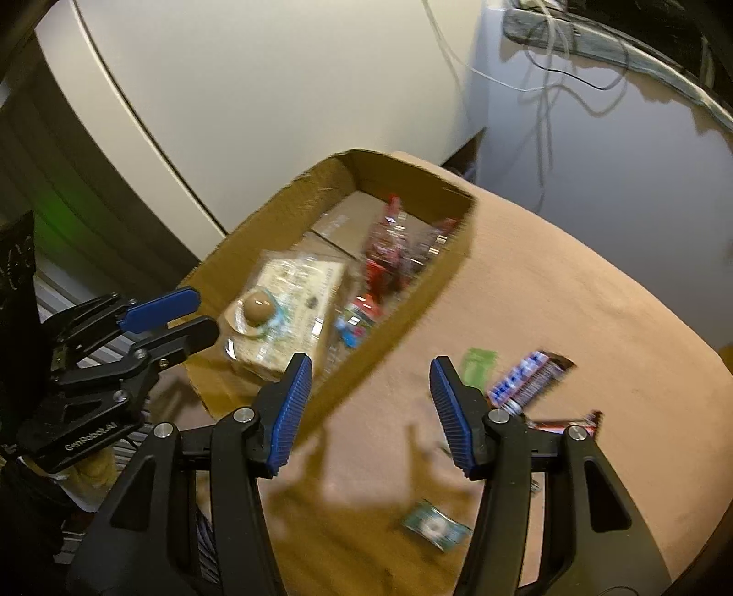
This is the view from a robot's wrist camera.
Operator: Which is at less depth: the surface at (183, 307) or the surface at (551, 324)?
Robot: surface at (183, 307)
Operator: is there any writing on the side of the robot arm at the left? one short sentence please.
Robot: yes, there's white lettering on it.
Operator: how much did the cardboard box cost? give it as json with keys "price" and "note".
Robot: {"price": null, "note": "can't tell the price from the photo"}
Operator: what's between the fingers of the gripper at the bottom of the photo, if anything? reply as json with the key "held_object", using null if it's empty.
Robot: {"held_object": null}
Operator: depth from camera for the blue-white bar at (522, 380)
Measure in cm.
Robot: 17.0
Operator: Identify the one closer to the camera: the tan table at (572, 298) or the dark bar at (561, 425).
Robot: dark bar
